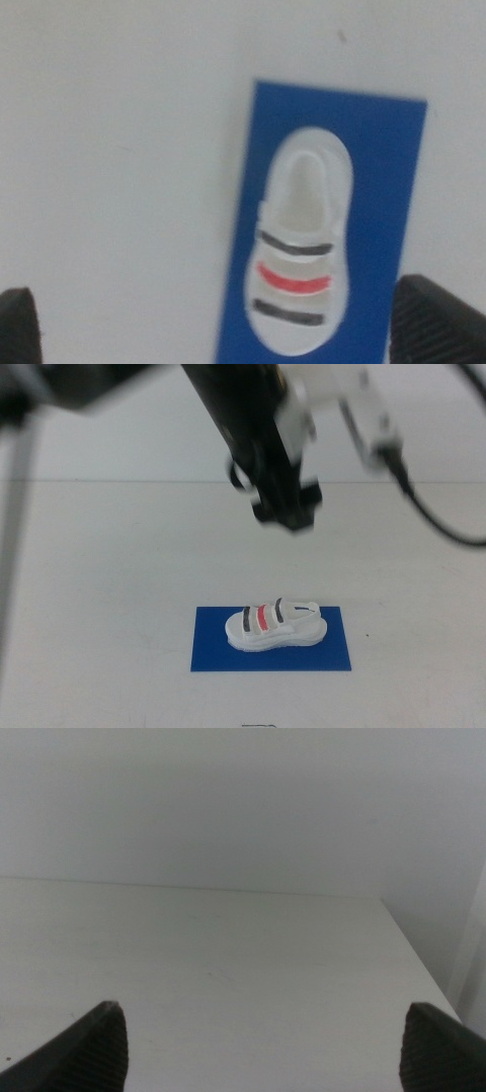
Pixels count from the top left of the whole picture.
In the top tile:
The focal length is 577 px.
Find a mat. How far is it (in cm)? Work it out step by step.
Position in the image: (380, 194)
Endpoints: (233, 239), (399, 263)
Size in pixels = √((399 − 233)² + (263 − 239)²) = 168 px
Physical size ≈ 9.6 cm
Depth = focal length × physical size ÷ size in pixels = 577 × 9.6 ÷ 168 = 33.0 cm
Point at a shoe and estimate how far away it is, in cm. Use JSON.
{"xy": [299, 245], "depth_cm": 31.6}
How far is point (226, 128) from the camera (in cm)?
36.0
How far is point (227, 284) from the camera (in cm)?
35.3
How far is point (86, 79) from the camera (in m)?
0.392
